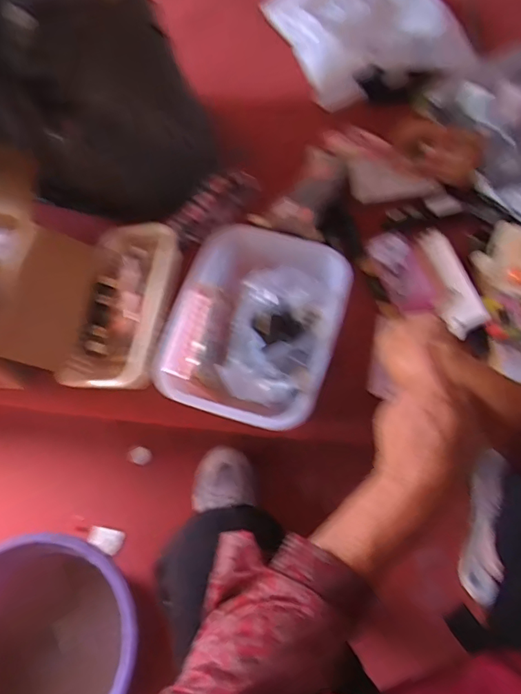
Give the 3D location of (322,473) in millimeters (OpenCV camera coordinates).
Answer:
(109, 219, 823)

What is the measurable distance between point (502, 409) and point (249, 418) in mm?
330

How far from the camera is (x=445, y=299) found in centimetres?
72.8

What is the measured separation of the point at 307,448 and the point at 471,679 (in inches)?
20.88

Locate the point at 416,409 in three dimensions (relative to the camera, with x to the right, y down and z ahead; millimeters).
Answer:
(115, 47, 349)

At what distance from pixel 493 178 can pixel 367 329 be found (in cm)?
33.9

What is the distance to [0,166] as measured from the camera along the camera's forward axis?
2.602 ft

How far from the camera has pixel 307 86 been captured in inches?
38.37

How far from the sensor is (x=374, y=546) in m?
0.318

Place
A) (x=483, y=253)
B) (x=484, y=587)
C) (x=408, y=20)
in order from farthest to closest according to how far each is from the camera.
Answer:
(x=408, y=20)
(x=483, y=253)
(x=484, y=587)

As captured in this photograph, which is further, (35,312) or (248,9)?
(248,9)

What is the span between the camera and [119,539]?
2.597 feet

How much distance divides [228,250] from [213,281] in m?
0.054

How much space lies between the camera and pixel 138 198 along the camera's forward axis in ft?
2.489

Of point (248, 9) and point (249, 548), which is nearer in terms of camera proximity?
point (249, 548)

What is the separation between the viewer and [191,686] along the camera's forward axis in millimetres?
286

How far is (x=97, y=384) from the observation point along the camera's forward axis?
2.247 ft

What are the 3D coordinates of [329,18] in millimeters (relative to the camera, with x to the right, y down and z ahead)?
(143, -665, 996)

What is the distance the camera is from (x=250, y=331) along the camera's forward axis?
649mm

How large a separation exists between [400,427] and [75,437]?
2.126 feet

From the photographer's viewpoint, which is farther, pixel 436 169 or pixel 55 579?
pixel 436 169

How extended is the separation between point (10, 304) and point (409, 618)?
729 mm

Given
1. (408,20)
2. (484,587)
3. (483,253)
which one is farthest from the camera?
(408,20)
